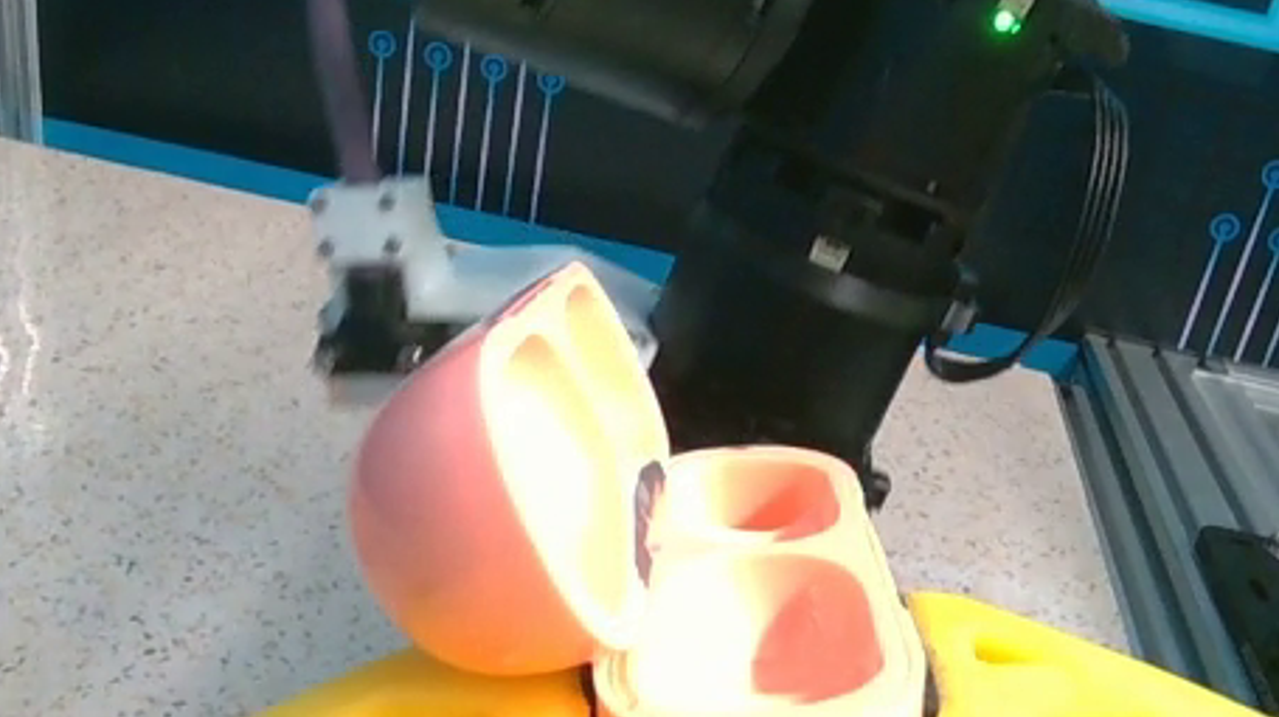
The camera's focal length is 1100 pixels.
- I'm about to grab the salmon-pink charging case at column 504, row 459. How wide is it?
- Roughly 2.1 cm
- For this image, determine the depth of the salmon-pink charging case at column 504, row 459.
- Roughly 6.1 cm
